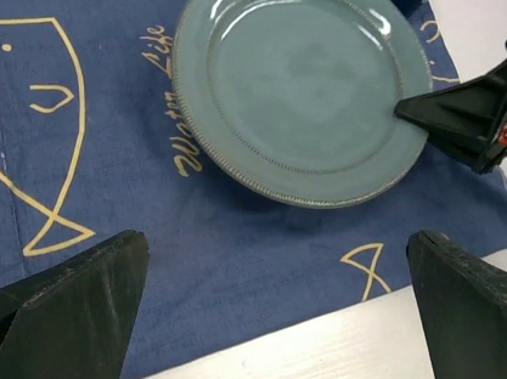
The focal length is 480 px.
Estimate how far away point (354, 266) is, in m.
0.427
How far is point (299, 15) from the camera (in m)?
0.424
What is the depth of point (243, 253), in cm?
38.6
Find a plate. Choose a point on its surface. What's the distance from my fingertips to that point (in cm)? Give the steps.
Where the fingertips would meet: pixel (277, 235), depth ~ 14.9 cm
Plate: pixel (294, 57), depth ~ 40.9 cm
Ahead = object depth - fingertip depth = 40.9 - 14.9 = 26.0 cm
Right of the fingertips ~ 0.4 cm
Down from the fingertips ~ -12.4 cm
Total distance = sqrt(ahead**2 + right**2 + down**2) = sqrt(26.0**2 + 0.4**2 + (-12.4)**2) = 28.8 cm
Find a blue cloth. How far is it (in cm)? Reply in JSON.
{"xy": [62, 11], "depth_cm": 40.2}
